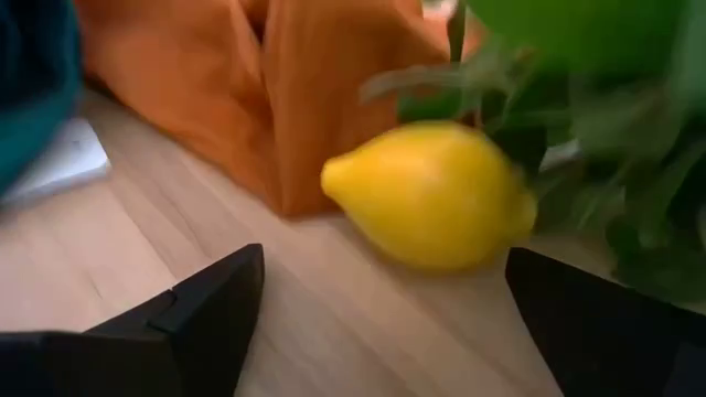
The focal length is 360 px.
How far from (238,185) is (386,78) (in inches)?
2.57

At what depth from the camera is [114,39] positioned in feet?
0.494

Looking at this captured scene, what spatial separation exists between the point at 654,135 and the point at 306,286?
94mm

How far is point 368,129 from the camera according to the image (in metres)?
0.125

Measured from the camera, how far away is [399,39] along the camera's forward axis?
4.73 inches

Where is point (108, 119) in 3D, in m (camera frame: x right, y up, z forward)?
(-0.101, 0.035, 0.149)

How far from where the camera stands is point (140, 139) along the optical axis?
0.472 feet

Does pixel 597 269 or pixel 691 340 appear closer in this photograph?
pixel 691 340

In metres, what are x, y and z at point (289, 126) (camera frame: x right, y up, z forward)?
(-0.020, 0.025, 0.117)

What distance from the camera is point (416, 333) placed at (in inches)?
4.20

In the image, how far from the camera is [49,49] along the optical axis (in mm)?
135

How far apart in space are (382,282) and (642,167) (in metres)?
0.074

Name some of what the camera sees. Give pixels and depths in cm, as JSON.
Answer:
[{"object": "orange cloth", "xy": [286, 76], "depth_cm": 11.4}]

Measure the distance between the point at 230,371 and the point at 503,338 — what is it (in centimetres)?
7.9

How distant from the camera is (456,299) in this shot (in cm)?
11.5

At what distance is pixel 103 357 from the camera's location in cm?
4.3

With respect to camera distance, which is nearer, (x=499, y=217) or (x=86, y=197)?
(x=499, y=217)

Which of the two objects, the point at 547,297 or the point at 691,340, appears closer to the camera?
the point at 691,340
